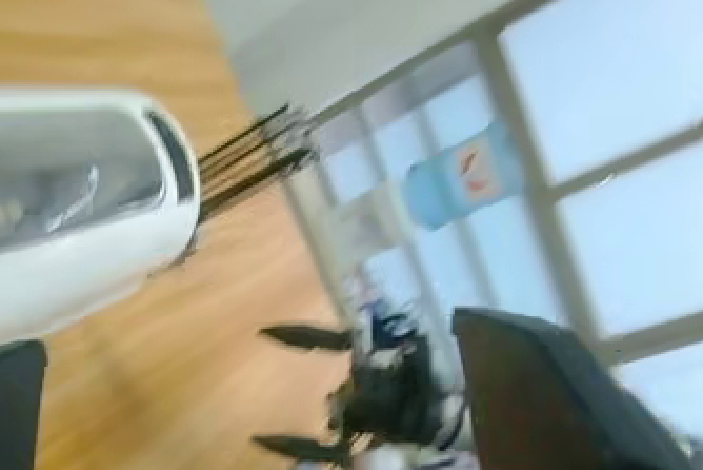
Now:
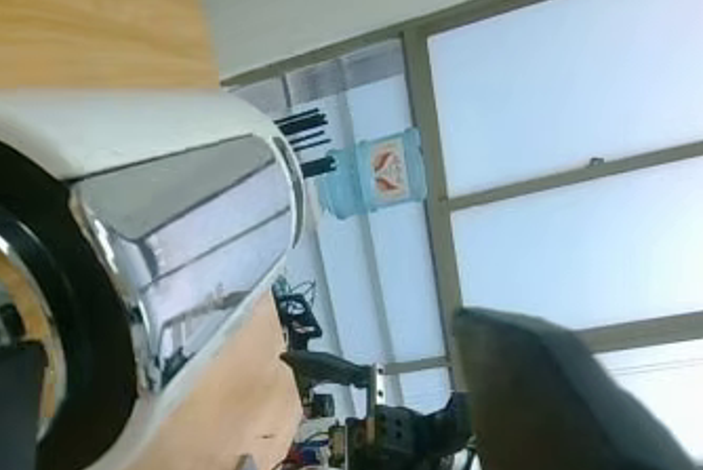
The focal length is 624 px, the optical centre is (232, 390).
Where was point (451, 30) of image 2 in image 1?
[522, 20]
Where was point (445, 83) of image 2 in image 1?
[525, 73]
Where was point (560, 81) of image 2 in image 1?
[654, 42]
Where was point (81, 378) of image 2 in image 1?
out of view
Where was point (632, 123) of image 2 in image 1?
out of view
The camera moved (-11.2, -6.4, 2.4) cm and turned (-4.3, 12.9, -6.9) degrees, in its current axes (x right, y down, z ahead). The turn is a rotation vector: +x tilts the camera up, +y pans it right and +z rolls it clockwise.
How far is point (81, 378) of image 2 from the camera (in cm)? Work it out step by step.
Same point in image 1: out of view, so can't triangulate
Estimated depth ≈ 15.1 cm
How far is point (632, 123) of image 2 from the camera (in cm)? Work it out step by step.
Same point in image 1: out of view, so can't triangulate
Estimated depth ≈ 215.4 cm
